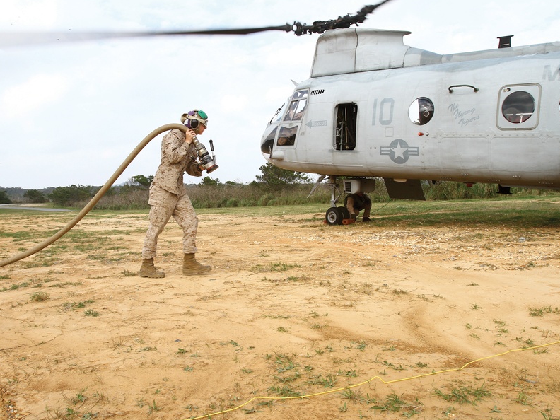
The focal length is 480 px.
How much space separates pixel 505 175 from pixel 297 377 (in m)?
7.25

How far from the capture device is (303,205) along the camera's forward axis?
75.1 ft

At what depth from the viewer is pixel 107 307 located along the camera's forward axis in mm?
4384

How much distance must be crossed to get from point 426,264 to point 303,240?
287cm

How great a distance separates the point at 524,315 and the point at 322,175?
7.63 m

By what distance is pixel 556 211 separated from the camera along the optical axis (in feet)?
40.0

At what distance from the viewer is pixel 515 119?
27.5 ft

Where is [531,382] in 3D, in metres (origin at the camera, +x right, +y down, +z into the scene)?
(1.39, 0.96, 2.70)

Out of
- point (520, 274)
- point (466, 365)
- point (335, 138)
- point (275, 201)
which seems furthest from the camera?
point (275, 201)

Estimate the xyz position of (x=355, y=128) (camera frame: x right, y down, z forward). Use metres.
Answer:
(1.64, -1.79, 10.50)

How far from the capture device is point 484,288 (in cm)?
476

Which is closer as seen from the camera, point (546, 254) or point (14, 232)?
point (546, 254)

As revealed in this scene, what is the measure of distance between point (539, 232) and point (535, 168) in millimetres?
1109

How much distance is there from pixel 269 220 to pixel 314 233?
3.87 metres

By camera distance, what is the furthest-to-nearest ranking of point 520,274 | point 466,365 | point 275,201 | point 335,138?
point 275,201 → point 335,138 → point 520,274 → point 466,365

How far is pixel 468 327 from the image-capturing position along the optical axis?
11.9 ft

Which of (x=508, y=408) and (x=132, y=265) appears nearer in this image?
(x=508, y=408)

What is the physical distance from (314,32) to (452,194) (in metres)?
12.7

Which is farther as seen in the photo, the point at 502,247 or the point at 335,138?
the point at 335,138

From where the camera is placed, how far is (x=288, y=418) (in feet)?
7.79

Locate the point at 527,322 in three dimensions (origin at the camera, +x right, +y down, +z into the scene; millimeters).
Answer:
(1889, 860, 3712)

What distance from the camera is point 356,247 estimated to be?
25.1 feet

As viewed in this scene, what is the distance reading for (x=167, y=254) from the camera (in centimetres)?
769
